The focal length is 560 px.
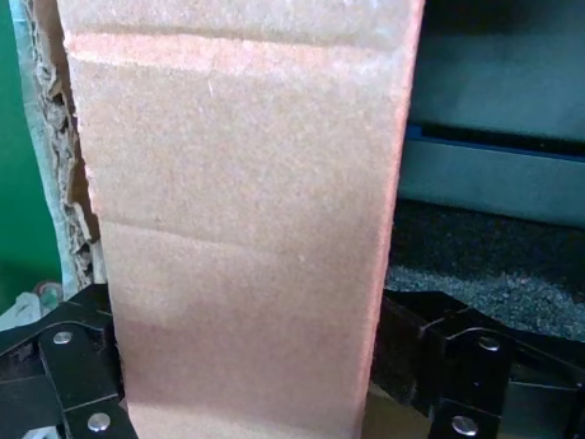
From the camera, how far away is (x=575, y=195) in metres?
0.34

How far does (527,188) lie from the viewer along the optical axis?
33.9 centimetres

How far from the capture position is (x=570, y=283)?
0.30 m

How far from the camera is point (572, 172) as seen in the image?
33.1 centimetres

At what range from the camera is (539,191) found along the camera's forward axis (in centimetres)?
33.8

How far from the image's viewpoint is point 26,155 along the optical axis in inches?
47.32
